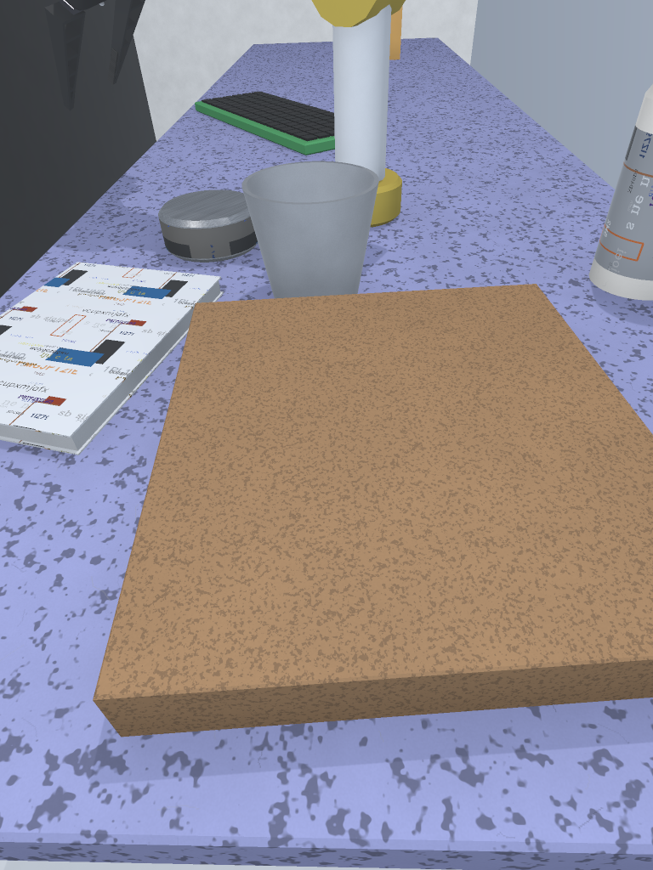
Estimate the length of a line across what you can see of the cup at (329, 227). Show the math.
Actual size ≈ 7.5 cm
Edge pixels: (255, 232), (370, 225)
Size in the image = √((370 − 255)² + (232 − 225)²) = 115 px
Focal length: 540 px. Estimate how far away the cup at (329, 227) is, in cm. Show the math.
Distance from the camera = focal length × actual size ÷ size in the image = 540 × 7.5 ÷ 115 = 35.2 cm
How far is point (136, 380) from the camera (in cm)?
32.3
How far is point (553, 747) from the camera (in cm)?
17.2
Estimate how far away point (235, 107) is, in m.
0.849
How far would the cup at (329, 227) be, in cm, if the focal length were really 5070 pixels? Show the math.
Distance from the camera = focal length × actual size ÷ size in the image = 5070 × 7.5 ÷ 115 = 330.7 cm
